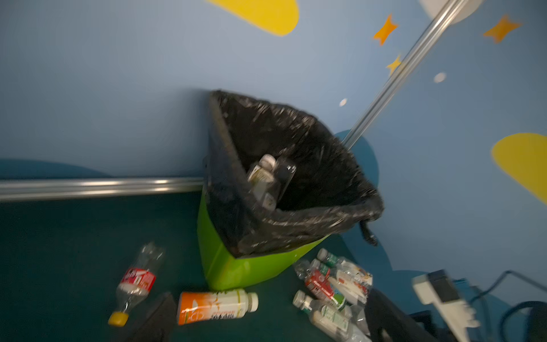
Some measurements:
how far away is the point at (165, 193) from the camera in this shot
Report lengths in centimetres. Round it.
It's roughly 62 centimetres from the lens.

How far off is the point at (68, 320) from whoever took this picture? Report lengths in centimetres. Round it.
The point at (68, 320) sits about 37 centimetres away.

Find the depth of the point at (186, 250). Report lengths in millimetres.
I'd estimate 537 millimetres.

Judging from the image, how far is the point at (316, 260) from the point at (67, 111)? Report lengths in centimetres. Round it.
They're about 71 centimetres apart.

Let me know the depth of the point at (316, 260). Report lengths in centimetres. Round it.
Close to 66 centimetres.

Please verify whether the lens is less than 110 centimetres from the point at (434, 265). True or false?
True

